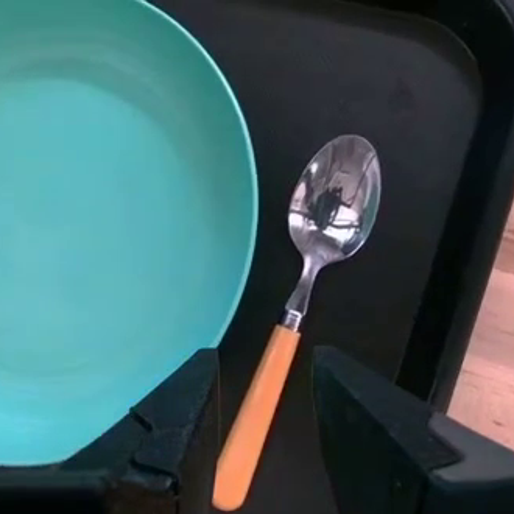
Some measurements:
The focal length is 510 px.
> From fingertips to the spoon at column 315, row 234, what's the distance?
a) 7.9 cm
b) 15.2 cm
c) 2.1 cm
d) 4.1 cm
b) 15.2 cm
